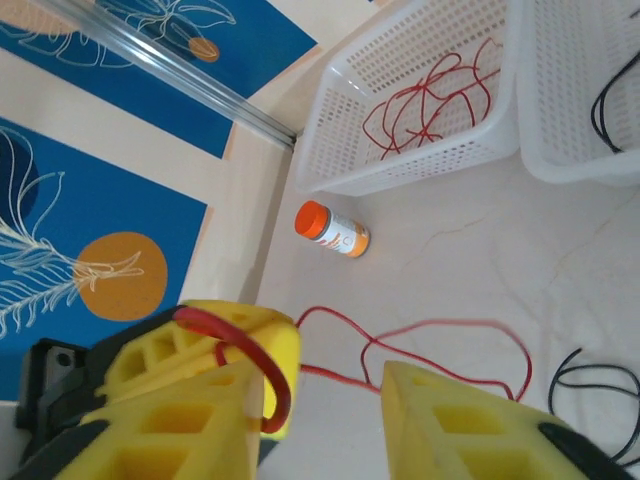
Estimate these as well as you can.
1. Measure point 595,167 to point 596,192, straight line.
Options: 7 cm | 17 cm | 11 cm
11 cm
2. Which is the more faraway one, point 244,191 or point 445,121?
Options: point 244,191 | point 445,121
point 244,191
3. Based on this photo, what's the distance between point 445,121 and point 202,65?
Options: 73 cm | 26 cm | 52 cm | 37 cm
52 cm
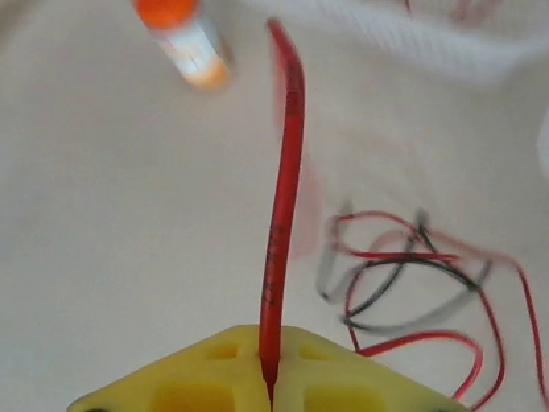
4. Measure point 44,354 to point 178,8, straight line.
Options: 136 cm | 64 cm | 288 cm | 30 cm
30 cm
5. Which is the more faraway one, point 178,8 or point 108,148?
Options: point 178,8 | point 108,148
point 108,148
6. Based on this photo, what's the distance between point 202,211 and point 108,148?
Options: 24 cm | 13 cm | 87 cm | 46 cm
13 cm
